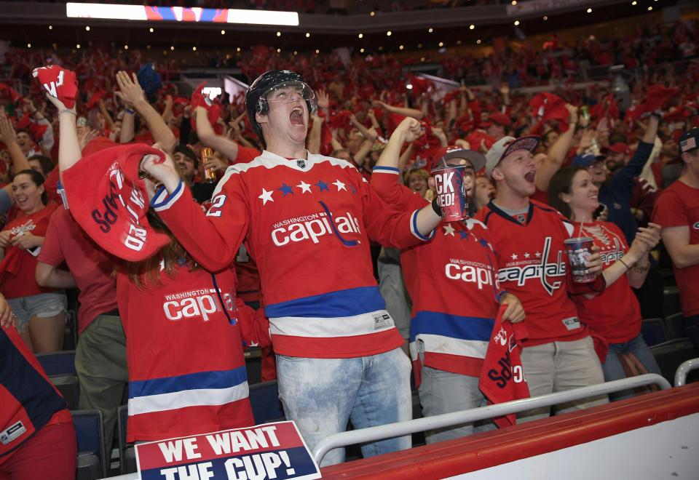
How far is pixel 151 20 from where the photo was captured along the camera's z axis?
2195 cm

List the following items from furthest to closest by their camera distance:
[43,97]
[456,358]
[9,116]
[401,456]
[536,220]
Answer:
[43,97] → [9,116] → [536,220] → [456,358] → [401,456]

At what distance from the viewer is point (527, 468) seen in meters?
1.64

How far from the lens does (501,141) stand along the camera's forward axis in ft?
11.4

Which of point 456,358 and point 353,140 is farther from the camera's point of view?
point 353,140

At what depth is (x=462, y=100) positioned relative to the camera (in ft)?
30.2

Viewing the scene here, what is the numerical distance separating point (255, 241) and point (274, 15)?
23387 millimetres

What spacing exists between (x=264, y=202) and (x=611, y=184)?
3.73 meters

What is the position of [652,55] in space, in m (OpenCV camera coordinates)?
(11.22, -6.83, 21.05)

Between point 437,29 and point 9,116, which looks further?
point 437,29

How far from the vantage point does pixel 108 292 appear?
3096 mm

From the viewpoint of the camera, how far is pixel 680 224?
3.75 meters

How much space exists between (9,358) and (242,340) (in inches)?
33.1

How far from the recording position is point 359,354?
1.97 m

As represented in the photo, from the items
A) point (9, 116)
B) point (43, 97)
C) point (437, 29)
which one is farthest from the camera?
point (437, 29)

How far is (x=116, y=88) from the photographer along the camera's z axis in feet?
45.7

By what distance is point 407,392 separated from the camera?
6.93 feet

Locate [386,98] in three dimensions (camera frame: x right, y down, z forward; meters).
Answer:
(0.67, -2.53, 10.15)

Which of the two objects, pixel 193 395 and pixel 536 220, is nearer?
pixel 193 395

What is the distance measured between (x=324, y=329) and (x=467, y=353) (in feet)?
3.07

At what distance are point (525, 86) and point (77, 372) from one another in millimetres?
20973

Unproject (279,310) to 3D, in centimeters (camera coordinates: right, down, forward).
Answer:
(-25, 25, 202)

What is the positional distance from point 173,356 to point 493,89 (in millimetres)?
20775
